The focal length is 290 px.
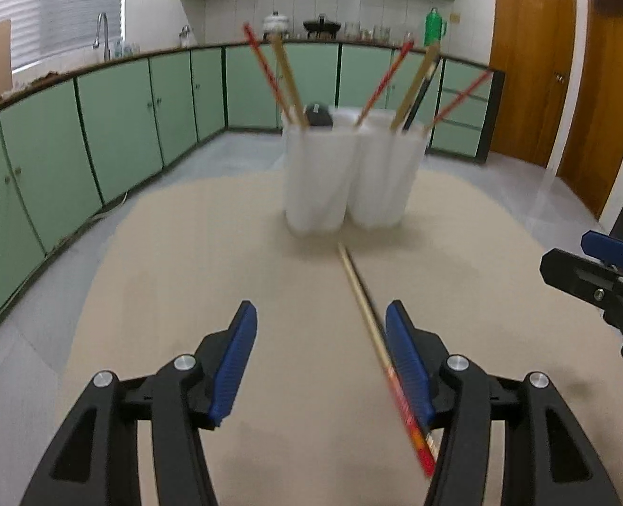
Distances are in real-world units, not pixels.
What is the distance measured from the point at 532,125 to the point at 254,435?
3.009 m

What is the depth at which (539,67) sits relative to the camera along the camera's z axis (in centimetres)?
155.4

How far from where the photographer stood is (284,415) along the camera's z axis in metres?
0.165

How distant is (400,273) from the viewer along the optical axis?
0.268m

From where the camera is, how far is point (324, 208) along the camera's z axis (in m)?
0.292

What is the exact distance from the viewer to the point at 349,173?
0.269 m

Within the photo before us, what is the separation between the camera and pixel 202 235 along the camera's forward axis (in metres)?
0.307

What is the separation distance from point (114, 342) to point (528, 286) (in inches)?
15.83

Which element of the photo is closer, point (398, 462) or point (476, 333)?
point (398, 462)

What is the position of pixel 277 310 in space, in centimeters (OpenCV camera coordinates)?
(-2.8, 4.7, 23.3)

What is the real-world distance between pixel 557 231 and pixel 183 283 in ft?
6.041

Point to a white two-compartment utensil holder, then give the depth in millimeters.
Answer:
(348, 182), 279 millimeters

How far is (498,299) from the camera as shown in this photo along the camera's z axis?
0.238 meters

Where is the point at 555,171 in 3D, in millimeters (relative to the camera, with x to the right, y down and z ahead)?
(2372, -761, 2006)

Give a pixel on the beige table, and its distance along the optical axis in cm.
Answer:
[206,258], 27.8 cm

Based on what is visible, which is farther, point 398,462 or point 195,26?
point 195,26

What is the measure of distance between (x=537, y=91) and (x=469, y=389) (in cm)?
295.4

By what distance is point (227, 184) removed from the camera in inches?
15.44

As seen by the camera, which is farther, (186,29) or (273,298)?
(186,29)
